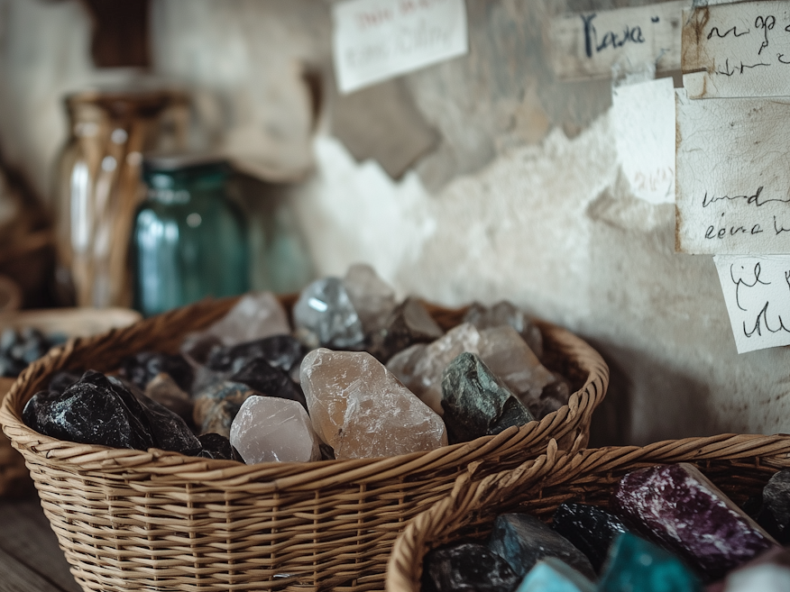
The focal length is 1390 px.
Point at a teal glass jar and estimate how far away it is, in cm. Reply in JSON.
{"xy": [187, 235], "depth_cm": 104.9}
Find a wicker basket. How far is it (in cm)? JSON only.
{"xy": [254, 515], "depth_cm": 65.2}
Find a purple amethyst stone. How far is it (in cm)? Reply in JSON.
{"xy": [693, 518], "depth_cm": 63.5}
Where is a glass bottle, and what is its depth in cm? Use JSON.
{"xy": [107, 184], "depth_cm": 115.1}
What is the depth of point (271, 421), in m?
0.71
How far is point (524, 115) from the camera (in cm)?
86.9
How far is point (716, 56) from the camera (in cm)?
74.9
